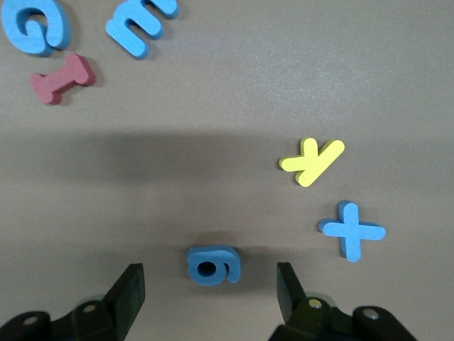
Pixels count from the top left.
**To move the view from the small blue letter seen at (212, 264) over to the blue plus seen at (352, 230), should the frame pan right or left?
A: left
B: right**
B

**Copying the photo's arrangement of the small blue letter seen at (212, 264) and the blue plus seen at (352, 230) onto a shelf, which side would the small blue letter seen at (212, 264) occupy, right or left?
A: left
B: right**
A

